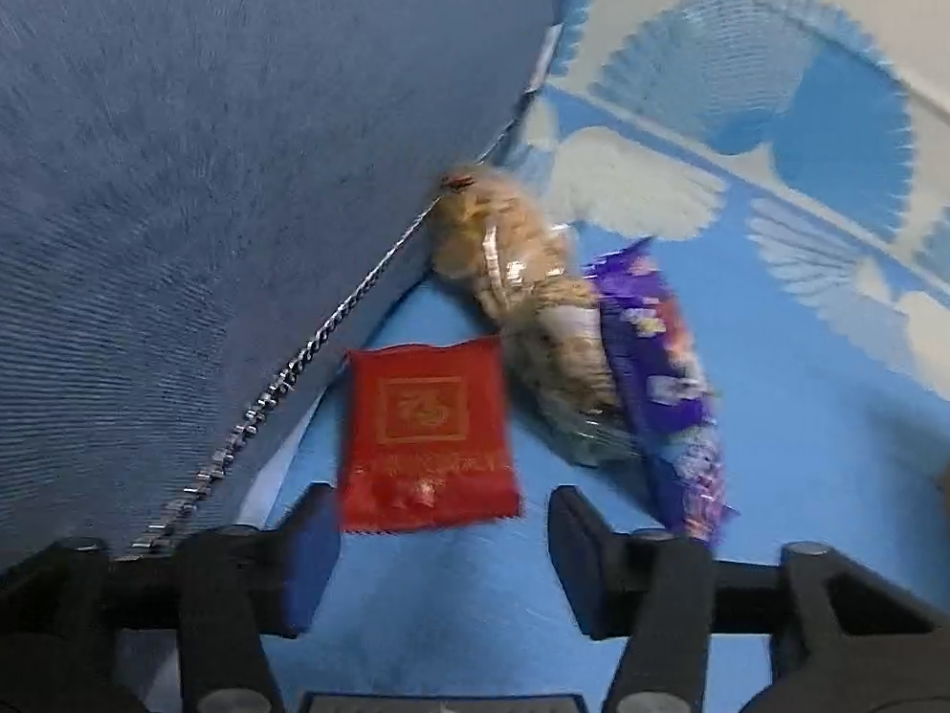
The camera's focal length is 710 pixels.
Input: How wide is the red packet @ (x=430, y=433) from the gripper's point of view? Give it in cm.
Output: around 5.3 cm
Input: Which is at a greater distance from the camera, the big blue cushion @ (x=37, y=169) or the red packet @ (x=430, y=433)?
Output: the red packet
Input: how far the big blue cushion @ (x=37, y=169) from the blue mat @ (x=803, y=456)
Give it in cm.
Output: around 32.2 cm
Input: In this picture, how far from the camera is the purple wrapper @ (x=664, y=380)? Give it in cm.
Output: around 21.6 cm
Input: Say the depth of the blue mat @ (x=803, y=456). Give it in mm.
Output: around 301 mm
